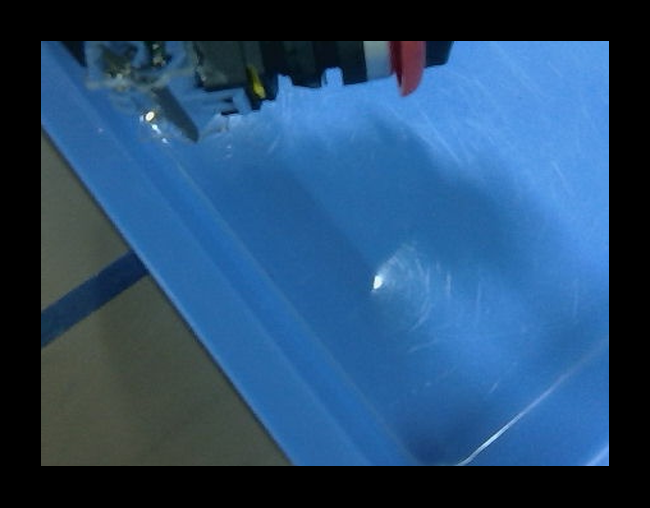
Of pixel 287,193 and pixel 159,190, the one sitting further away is pixel 287,193.
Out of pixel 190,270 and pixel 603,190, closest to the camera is pixel 190,270.
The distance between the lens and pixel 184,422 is 17 cm.
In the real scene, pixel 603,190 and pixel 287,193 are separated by 10 cm, point to point.
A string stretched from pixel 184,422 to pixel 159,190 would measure 7 cm.
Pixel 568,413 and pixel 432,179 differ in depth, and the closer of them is pixel 568,413.
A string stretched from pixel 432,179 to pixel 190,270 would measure 8 cm.
